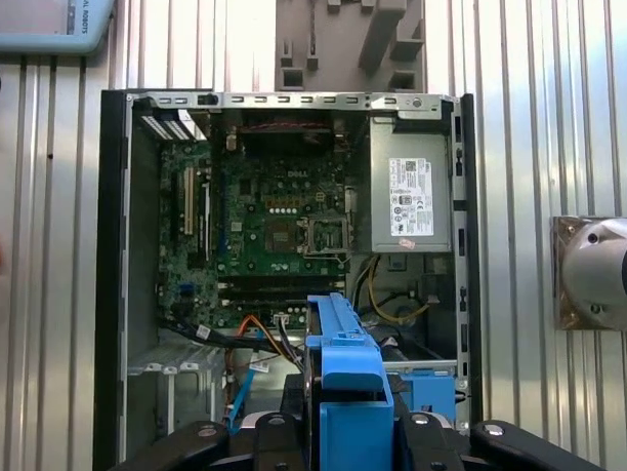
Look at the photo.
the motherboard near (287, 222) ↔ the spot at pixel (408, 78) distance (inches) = 9.8
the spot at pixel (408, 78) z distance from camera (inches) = 21.1
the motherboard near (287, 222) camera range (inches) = 21.2
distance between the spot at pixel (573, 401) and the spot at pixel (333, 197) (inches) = 17.3
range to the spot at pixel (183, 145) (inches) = 21.2
